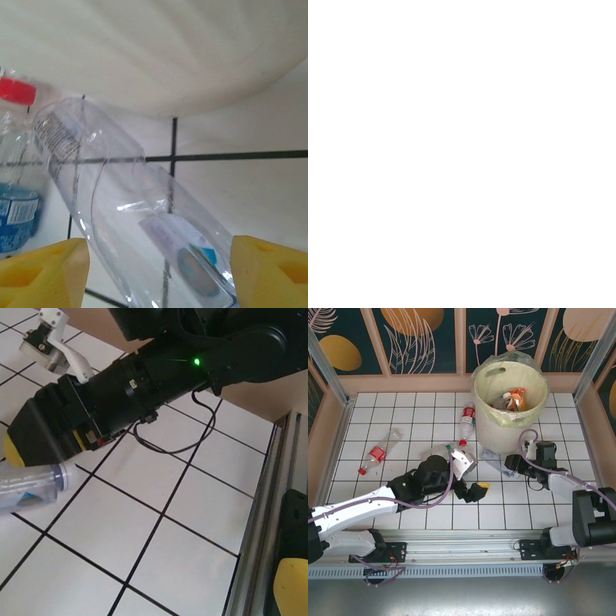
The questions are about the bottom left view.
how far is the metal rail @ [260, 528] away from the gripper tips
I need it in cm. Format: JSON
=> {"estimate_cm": 36.7}
